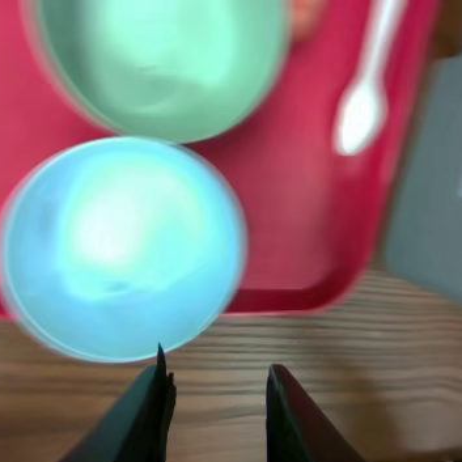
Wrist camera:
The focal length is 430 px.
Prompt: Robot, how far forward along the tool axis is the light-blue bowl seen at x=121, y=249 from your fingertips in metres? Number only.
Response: 0.148

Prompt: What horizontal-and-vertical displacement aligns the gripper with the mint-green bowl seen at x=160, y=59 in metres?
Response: 0.033 left, 0.057 up

